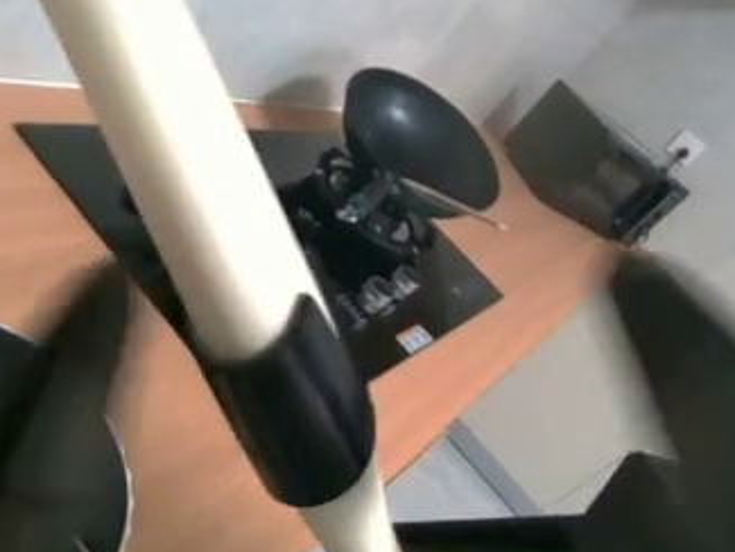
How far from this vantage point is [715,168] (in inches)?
64.05

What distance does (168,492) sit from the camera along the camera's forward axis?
0.491 m

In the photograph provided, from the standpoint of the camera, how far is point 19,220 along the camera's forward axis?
1.890ft

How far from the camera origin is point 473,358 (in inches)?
36.33

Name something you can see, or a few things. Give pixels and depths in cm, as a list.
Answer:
- dark wok [417,116]: 104.2 cm
- black cooktop [437,286]: 98.7 cm

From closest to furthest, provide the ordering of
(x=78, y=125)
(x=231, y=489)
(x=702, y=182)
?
(x=231, y=489) → (x=78, y=125) → (x=702, y=182)

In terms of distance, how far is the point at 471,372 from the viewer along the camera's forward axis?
0.897 m

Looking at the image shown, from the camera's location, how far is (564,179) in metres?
1.517

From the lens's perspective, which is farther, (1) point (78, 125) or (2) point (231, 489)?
(1) point (78, 125)

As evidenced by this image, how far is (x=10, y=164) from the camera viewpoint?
60.4 centimetres

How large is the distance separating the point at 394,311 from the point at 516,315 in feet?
0.974

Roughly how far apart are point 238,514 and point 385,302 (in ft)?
1.266

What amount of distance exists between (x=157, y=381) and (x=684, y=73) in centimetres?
147.7

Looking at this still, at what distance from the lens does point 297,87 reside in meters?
1.059

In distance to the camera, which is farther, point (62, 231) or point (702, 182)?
point (702, 182)

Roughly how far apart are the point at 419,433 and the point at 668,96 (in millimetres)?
1241

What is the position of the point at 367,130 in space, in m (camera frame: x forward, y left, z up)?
(0.958, 0.004, 0.188)

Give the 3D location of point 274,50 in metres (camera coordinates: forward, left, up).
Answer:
(0.953, 0.123, 0.290)
